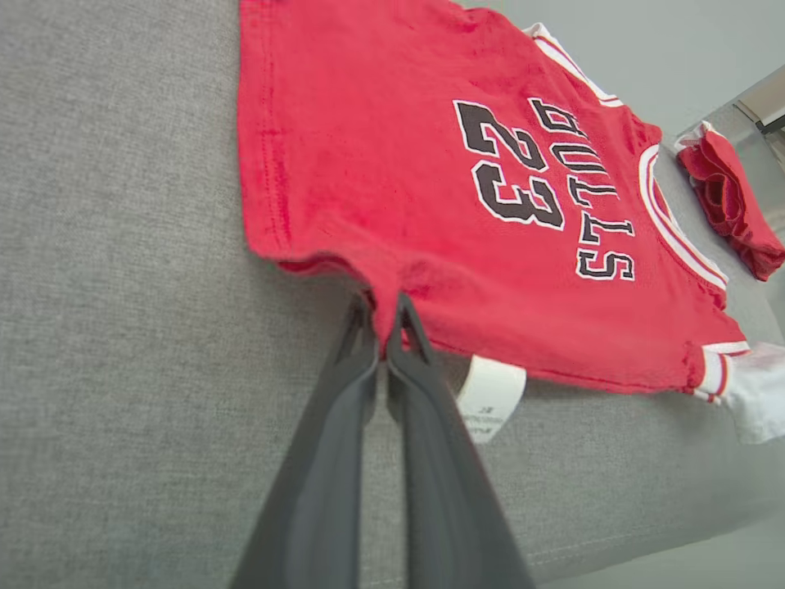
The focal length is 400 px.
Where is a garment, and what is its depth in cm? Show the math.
Pixel: (706, 152)
Edge pixels: (692, 130), (769, 276)
Apparent size = √((769 − 692)² + (276 − 130)²) = 165 px
Actual size ≈ 20.1 cm
Depth = focal length × actual size / apparent size = 400 × 20.1 / 165 = 48.7 cm
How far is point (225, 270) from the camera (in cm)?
16.1
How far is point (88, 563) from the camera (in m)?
0.117
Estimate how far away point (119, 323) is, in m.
0.138
